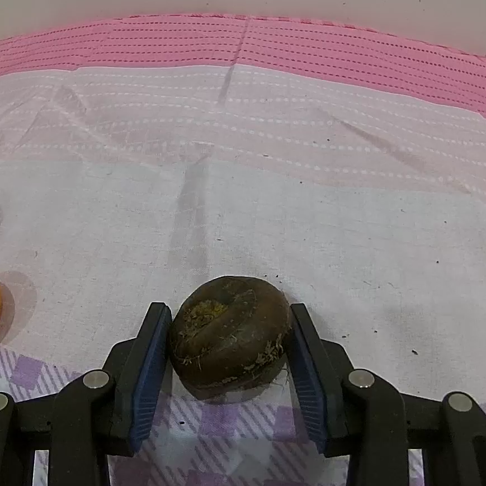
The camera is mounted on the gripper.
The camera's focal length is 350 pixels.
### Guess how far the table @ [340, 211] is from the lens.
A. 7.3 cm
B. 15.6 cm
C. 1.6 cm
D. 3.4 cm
B

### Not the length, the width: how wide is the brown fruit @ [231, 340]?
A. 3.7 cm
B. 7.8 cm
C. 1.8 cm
A

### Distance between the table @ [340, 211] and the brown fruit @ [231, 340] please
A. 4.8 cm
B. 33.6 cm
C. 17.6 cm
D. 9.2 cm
D

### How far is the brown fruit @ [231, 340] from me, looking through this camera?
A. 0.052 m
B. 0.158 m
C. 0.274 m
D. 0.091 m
D

